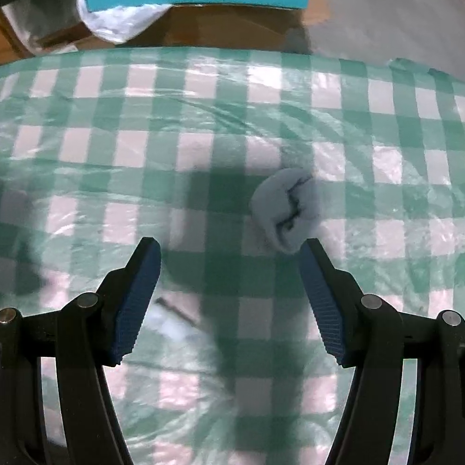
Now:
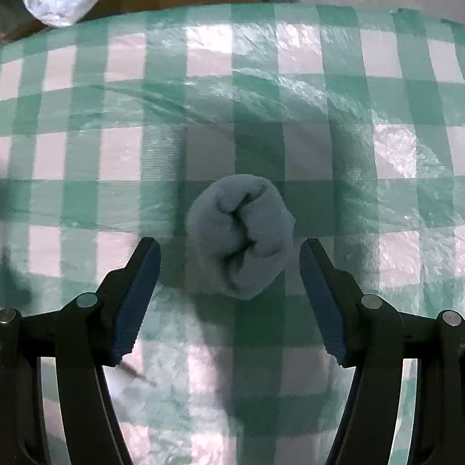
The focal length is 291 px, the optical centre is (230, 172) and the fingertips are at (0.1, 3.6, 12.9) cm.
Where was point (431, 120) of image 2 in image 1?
[413, 144]
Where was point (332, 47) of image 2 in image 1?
[348, 91]
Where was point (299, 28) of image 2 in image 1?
[327, 75]
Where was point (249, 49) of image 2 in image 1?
[293, 87]
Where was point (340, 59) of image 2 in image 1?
[353, 99]
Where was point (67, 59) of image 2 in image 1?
[147, 74]
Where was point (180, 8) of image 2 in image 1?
[243, 50]
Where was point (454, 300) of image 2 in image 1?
[431, 272]
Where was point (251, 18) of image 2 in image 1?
[295, 64]
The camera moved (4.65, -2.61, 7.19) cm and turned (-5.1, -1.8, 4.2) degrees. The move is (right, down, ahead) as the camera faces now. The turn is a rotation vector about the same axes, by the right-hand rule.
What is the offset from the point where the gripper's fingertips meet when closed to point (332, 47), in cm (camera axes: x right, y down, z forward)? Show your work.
Match in image 1: (348, 91)
Lens distortion: too large to triangulate
Depth by eye ≈ 17.3 cm
Right of the camera ≈ 6.8 cm
Down from the camera ≈ -8.3 cm
From the fingertips = (right, down, depth) - fingertips = (6.8, -8.3, 17.3) - (0.1, 3.6, 12.9) = (6.7, -11.9, 4.4) cm
Between the fingers? no
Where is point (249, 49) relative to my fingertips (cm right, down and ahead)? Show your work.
Match in image 1: (293, 87)
Lens distortion: small
With the camera's turn undone = (293, 87) rotated by (5.1, 1.8, -4.2) degrees = (297, 52)
Shift in x = 297 - 249 = 48 px
Pixels from centre = 297 - 230 = 67 px
Depth = (focal length · move right - pixels from centre · move ahead) / shift = (291 · 4.65 - 67 · 7.19) / 48 = (1353.15 - 481.73) / 48 = 871.42 / 48 = 18.2 cm
Right of the camera ≈ 1.2 cm
Down from the camera ≈ -8.1 cm
From the fingertips = (right, down, depth) - fingertips = (1.2, -8.1, 18.2) - (0.1, 3.6, 12.9) = (1.1, -11.7, 5.3) cm
Between the fingers? no
